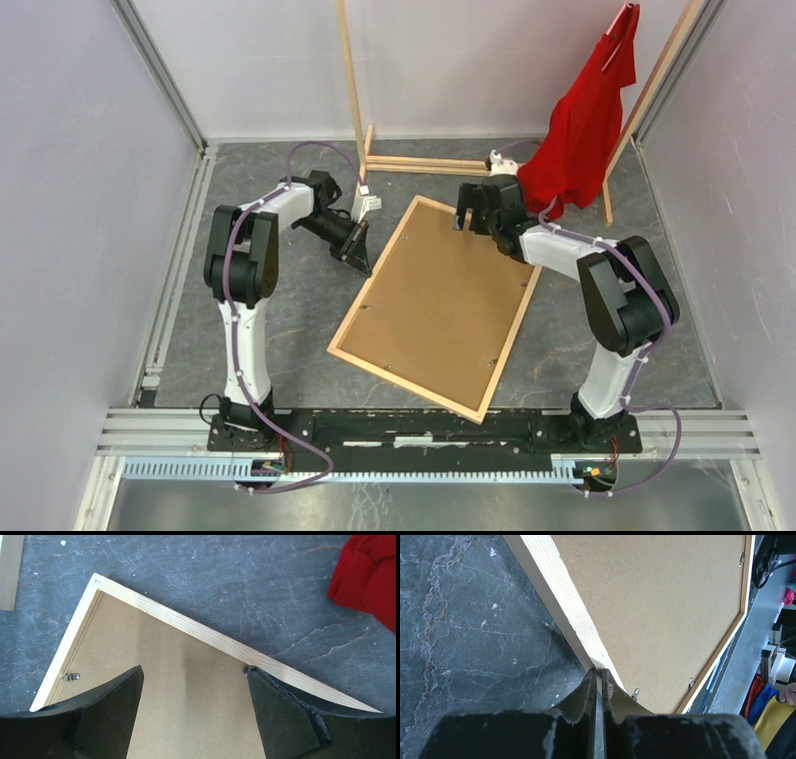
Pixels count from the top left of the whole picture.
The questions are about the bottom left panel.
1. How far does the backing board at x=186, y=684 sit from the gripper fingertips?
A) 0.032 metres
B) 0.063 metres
B
